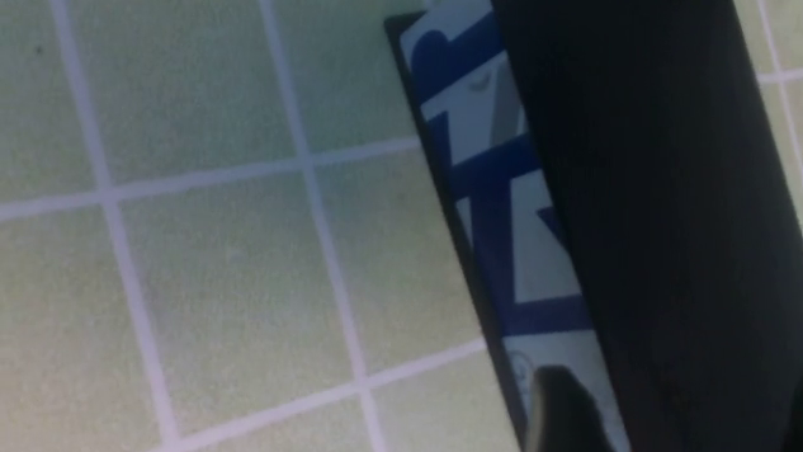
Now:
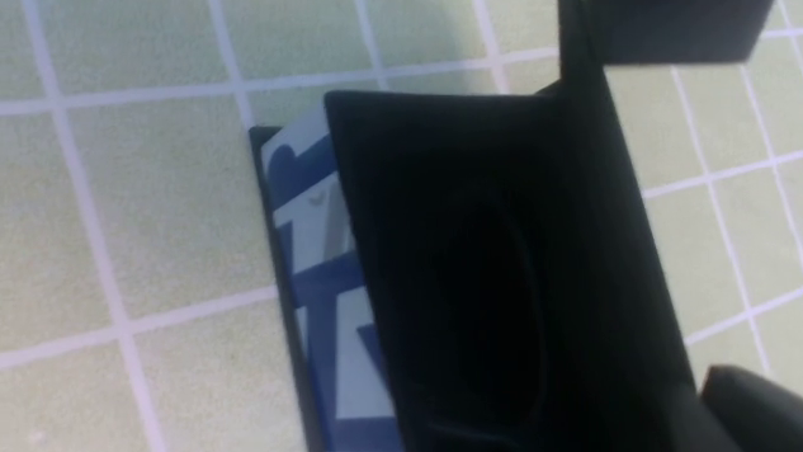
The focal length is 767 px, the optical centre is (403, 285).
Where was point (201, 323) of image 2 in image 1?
[373, 161]
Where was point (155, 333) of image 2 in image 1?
[333, 166]
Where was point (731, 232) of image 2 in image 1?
out of view
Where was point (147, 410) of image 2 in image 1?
[327, 239]
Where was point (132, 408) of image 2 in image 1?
[314, 235]
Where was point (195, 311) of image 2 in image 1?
[368, 149]
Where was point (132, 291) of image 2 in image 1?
[312, 124]
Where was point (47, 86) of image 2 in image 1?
out of view
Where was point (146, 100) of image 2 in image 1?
out of view
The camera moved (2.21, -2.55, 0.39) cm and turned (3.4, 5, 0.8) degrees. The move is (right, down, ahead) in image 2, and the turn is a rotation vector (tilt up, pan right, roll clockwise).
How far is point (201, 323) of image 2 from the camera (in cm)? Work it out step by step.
In image 1: (373, 161)
Lens distortion: small
With the camera's turn undone = (373, 161) rotated by (-3.4, -5, -0.8) degrees = (305, 208)
Shift in y = 208 - 323 = -115 px
Pixels from centre = 208 - 285 = -77 px
Depth = (focal length · move down - pixels from centre · move ahead) / shift = (767 · (-2.55) - (-77) · 0.39) / (-115) = (-1955.85 - (-30.03)) / (-115) = -1925.82 / (-115) = 16.7 cm
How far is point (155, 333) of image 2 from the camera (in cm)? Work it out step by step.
In image 1: (333, 166)
Lens distortion: small
With the camera's turn undone = (333, 166) rotated by (-3.4, -5, -0.8) degrees = (264, 213)
Shift in y = 213 - 333 = -120 px
Pixels from centre = 213 - 285 = -72 px
Depth = (focal length · move down - pixels from centre · move ahead) / shift = (767 · (-2.55) - (-72) · 0.39) / (-120) = (-1955.85 - (-28.08)) / (-120) = -1927.77 / (-120) = 16.1 cm
